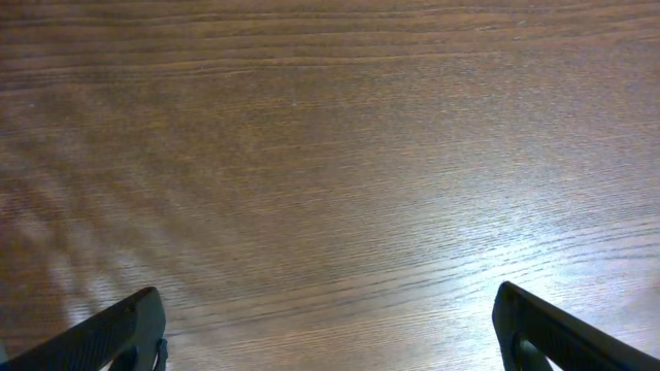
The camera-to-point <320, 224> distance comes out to 0.220 m.
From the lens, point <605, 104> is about 0.226 m away.
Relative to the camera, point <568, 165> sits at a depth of 0.234 m.
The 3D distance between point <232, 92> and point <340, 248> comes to 0.120 m.
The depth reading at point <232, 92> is 0.191 m.
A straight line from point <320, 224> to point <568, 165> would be 0.180 m long.
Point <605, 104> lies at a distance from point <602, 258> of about 0.120 m.
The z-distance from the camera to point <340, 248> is 0.227 m.
